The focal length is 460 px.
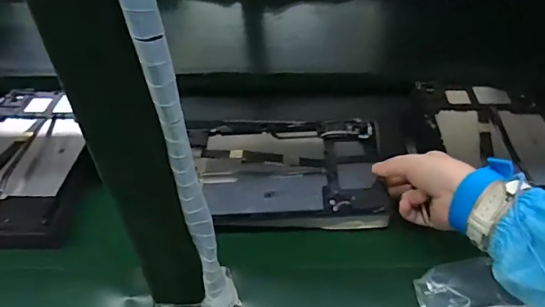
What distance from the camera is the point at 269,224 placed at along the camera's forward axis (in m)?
0.44

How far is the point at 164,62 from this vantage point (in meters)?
0.24

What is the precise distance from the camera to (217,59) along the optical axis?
3.097 feet

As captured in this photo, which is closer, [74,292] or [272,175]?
[74,292]

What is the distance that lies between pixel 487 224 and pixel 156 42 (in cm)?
26.0

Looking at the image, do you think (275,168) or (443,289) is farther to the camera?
(275,168)

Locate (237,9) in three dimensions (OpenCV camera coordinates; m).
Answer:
(-0.066, -0.278, 0.900)

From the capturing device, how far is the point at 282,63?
998mm

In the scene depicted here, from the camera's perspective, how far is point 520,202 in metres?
0.32

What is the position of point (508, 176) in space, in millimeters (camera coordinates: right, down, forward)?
(186, 18, 348)

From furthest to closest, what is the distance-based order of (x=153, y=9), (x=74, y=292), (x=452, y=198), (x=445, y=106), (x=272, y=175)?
1. (x=445, y=106)
2. (x=272, y=175)
3. (x=74, y=292)
4. (x=452, y=198)
5. (x=153, y=9)

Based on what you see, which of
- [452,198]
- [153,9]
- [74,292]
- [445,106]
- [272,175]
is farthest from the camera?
[445,106]

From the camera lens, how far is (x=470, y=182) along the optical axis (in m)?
0.36

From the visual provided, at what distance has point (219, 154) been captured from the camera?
0.52 metres

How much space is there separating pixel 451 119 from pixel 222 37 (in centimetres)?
53.0

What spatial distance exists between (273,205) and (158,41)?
251mm

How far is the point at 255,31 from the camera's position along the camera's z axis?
0.94 meters

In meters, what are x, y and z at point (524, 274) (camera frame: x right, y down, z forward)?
(0.172, 0.082, 0.300)

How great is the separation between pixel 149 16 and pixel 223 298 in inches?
9.43

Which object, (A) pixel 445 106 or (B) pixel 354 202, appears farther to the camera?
(A) pixel 445 106

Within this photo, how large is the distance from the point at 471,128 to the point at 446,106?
54mm

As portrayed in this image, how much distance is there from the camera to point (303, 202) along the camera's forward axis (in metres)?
0.45

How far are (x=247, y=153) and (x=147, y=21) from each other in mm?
300
